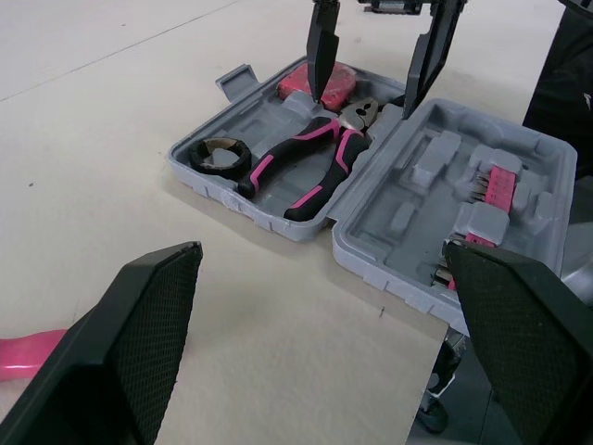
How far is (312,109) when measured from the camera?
0.999 feet

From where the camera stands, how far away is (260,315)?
195 millimetres

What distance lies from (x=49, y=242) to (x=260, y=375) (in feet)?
0.510

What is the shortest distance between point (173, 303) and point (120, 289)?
0.015 meters

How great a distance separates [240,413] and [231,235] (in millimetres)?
104

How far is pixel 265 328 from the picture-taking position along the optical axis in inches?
7.49

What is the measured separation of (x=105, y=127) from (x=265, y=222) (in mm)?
180

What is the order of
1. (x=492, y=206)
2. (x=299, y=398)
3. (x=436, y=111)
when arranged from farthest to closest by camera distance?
(x=436, y=111) > (x=492, y=206) > (x=299, y=398)

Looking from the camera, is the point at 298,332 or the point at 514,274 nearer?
the point at 514,274

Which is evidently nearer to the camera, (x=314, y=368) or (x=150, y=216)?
(x=314, y=368)

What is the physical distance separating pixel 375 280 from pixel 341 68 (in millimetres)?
224

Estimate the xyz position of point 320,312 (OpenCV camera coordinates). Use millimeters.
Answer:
(14, 48, 197)

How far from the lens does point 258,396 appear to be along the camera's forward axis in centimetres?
16.8

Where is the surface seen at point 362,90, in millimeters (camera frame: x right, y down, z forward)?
(65, -125, 340)

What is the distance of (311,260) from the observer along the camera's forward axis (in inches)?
8.65

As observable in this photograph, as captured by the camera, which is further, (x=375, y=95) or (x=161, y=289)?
(x=375, y=95)

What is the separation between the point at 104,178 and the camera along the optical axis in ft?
0.857

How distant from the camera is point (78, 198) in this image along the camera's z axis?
0.811 ft

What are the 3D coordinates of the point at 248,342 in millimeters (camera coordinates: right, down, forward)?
(-23, 61, 185)

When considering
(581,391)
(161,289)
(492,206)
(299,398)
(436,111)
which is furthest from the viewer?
(436,111)

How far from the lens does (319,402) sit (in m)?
0.167

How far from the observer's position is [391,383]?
6.83 inches

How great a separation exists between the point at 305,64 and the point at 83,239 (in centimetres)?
24.1
